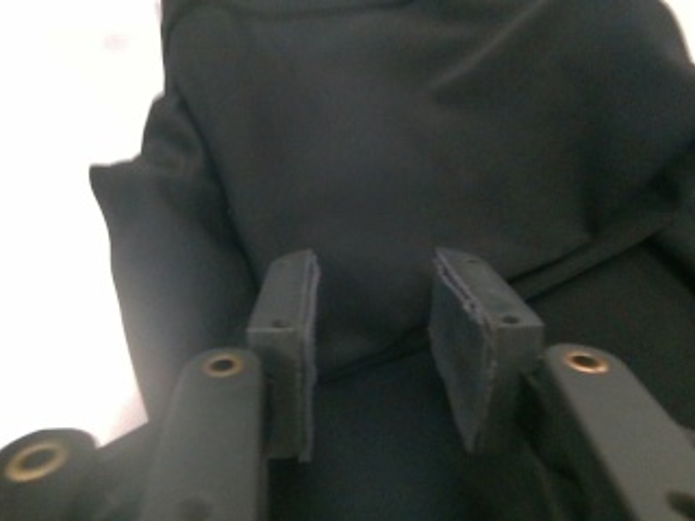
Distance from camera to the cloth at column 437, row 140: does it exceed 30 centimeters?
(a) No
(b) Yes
(a)
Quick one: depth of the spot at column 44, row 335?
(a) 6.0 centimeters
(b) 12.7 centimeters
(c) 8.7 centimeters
(b)
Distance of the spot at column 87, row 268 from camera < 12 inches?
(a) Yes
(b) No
(a)
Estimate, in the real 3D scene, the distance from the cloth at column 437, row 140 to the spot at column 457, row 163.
1.1 centimeters
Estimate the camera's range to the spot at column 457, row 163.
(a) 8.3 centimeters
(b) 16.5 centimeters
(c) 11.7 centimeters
(b)
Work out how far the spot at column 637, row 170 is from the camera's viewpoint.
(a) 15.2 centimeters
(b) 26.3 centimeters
(a)
